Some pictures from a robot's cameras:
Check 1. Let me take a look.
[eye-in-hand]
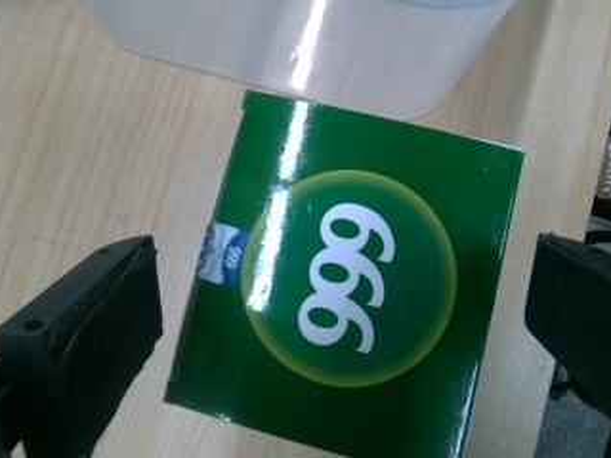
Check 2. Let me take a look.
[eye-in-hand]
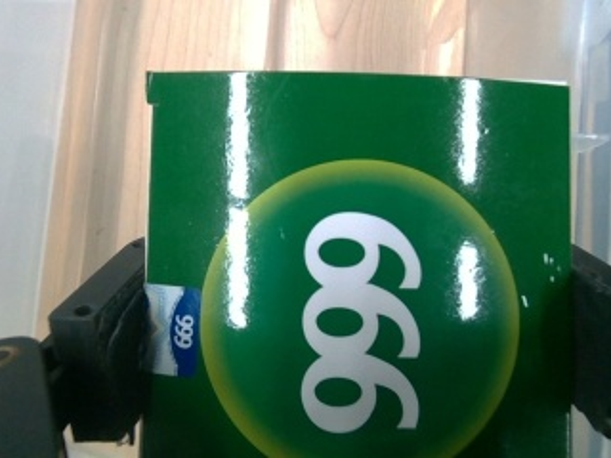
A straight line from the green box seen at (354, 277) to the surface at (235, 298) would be 21 mm long.
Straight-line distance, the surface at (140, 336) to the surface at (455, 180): 62 mm.
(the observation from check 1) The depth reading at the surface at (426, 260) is 106 mm.
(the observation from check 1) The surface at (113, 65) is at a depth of 202 mm.
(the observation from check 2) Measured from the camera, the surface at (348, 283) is 71 mm away.
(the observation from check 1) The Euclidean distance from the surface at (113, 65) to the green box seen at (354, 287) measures 173 mm.
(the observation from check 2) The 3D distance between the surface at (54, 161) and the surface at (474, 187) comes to 205 mm.
